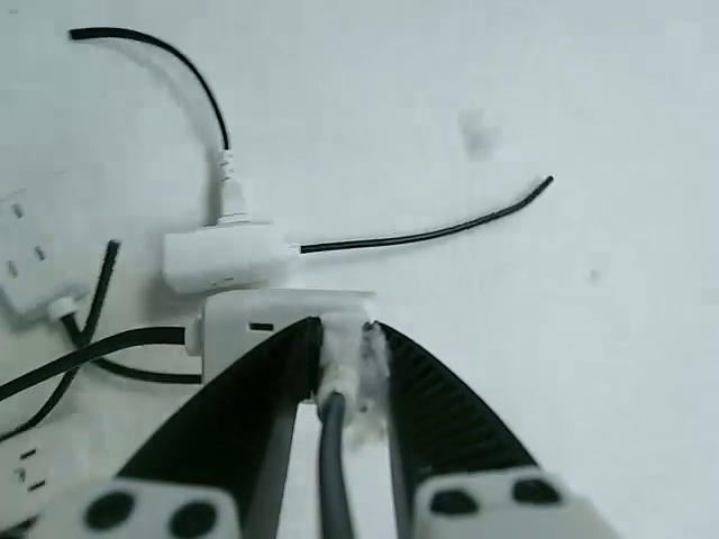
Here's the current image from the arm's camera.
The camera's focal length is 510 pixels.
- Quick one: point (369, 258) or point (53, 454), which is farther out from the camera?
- point (369, 258)
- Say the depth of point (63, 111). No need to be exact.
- 25 cm
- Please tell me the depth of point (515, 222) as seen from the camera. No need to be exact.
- 25 cm
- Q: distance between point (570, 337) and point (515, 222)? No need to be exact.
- 6 cm
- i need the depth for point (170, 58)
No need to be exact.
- 26 cm
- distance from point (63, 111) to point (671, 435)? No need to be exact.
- 33 cm
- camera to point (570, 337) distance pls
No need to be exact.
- 24 cm
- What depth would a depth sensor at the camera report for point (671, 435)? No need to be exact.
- 23 cm
